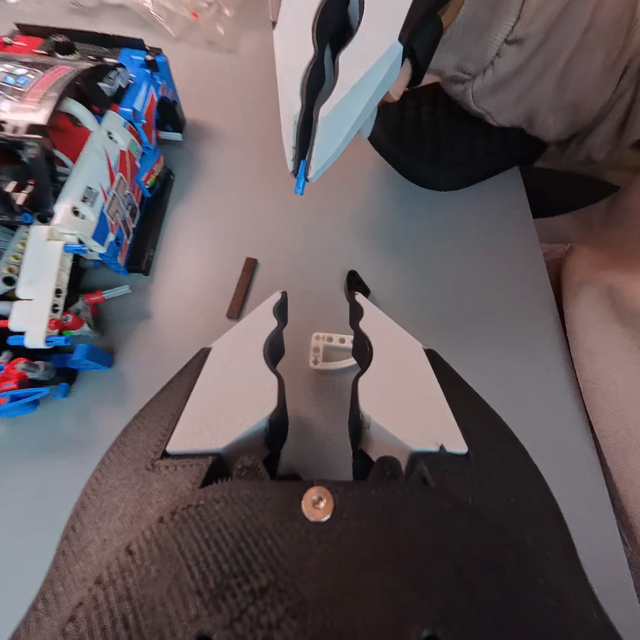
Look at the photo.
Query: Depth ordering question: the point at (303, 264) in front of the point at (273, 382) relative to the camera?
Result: nope
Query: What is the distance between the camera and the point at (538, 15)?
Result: 18.6 cm
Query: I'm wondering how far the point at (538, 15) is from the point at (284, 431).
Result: 31.1 cm
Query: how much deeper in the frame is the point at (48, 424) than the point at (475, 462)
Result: 8.1 cm
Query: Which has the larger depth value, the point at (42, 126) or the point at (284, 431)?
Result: the point at (42, 126)
